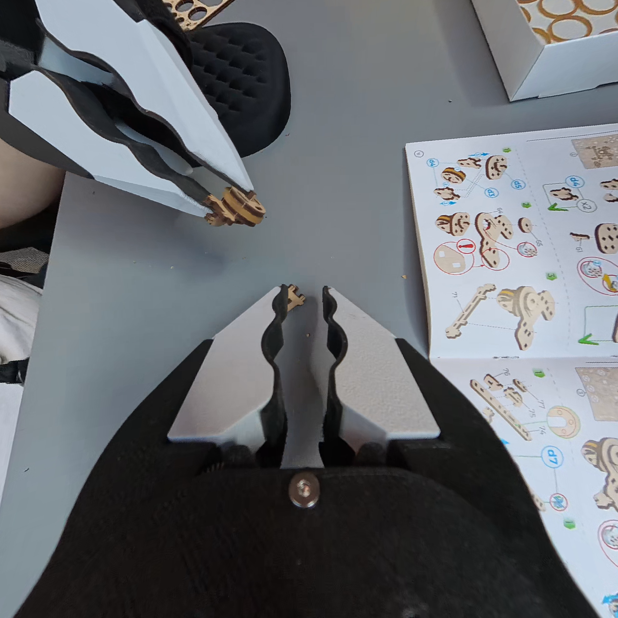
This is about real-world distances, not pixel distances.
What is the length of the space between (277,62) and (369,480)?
0.906ft

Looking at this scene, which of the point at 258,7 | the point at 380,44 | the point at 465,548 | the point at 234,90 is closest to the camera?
the point at 465,548

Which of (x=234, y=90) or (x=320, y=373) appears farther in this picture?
(x=234, y=90)

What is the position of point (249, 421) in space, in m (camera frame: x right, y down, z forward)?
(-0.015, 0.029, 0.067)

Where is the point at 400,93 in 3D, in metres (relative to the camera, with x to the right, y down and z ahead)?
(0.071, -0.168, 0.202)

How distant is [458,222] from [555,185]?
0.065 m

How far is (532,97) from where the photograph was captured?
0.187 metres

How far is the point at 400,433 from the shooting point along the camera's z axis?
0.210 feet

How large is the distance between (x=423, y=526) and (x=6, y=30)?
0.216 m

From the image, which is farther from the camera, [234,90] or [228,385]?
[234,90]

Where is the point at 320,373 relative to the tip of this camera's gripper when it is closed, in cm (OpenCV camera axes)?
(0.9, 5.2, 0.4)

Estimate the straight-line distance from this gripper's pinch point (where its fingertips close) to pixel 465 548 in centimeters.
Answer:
12.5

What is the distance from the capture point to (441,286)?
15.0cm

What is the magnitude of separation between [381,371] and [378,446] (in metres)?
0.025

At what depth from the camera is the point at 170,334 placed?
0.175m

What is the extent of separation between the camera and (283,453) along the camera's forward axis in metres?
0.149

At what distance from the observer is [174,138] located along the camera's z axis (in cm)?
19.2

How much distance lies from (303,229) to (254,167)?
6.9cm

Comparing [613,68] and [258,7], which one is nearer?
[613,68]

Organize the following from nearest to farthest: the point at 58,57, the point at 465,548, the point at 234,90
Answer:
1. the point at 465,548
2. the point at 58,57
3. the point at 234,90

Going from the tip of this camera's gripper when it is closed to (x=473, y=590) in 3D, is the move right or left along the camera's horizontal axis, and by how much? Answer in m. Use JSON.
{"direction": "right", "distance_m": 0.026}

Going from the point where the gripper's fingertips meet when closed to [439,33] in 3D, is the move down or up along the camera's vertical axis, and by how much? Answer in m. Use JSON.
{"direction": "up", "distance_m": 0.211}

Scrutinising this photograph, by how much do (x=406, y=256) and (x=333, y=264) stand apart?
0.048m

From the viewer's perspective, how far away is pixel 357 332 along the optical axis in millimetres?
97

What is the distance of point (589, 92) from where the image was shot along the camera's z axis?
18.2 centimetres

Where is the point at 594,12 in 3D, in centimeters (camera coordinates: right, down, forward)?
(21.7, -22.5, 19.7)

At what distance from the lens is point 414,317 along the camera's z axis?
0.159 m
